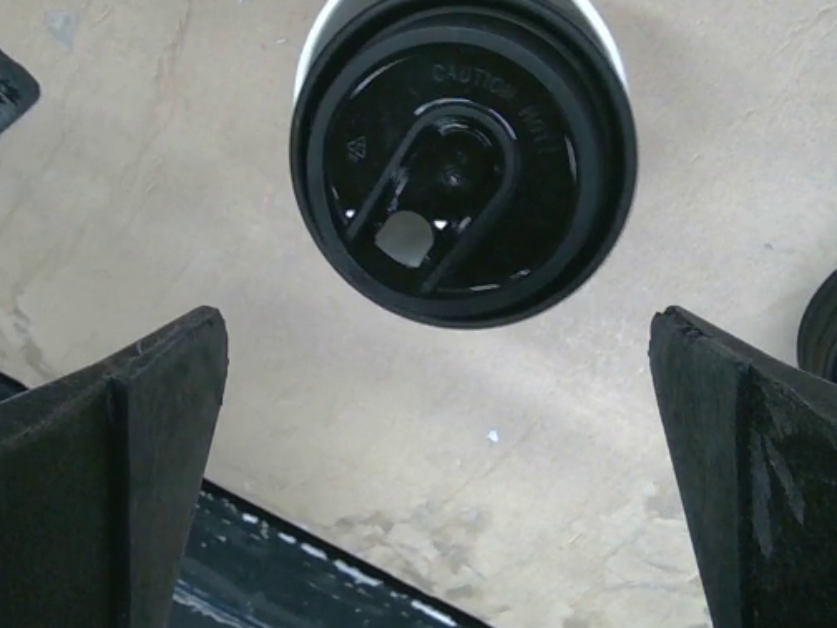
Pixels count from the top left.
Input: How much farther forward along the gripper's pointing direction is the black lid located at (464, 143) than the fingertips?
a: 20 centimeters
b: 5 centimeters
c: 12 centimeters
d: 7 centimeters
Output: b
